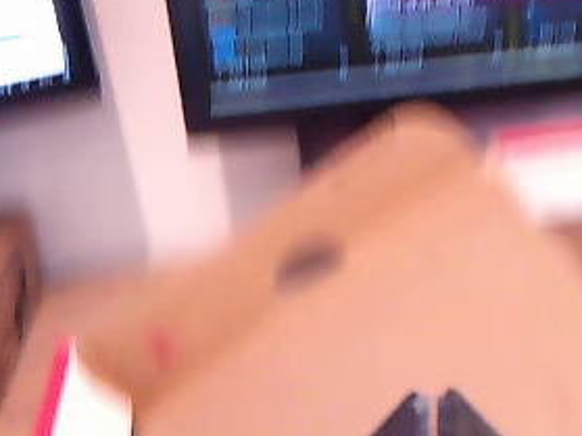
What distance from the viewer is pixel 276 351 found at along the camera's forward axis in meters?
0.416

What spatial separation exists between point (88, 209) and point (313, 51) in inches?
8.43

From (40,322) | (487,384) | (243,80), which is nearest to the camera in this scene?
(487,384)

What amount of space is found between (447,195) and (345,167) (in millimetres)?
53

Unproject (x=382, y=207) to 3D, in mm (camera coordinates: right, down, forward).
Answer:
(43, -5, 439)

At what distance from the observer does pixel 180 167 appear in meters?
0.610

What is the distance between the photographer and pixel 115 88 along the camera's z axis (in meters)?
0.589

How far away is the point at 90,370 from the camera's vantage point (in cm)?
45.2

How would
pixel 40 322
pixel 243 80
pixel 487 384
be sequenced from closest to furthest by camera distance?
1. pixel 487 384
2. pixel 243 80
3. pixel 40 322

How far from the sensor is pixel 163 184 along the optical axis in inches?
24.17

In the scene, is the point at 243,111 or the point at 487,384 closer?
the point at 487,384

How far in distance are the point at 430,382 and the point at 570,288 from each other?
0.187 ft

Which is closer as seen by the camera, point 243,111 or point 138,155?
point 243,111

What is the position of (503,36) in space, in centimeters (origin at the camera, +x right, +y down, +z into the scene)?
(10.8, -9.3, 47.1)

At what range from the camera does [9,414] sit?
49.3 cm

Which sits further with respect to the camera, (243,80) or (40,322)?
(40,322)

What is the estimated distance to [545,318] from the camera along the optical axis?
0.976ft

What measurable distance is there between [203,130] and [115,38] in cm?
12.0

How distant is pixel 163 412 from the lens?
1.461ft

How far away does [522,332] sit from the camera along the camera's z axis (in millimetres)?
300

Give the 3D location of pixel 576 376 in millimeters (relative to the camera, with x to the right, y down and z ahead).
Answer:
(82, 46, 265)

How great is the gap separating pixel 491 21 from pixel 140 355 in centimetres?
23.8

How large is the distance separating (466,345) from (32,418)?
0.846 ft
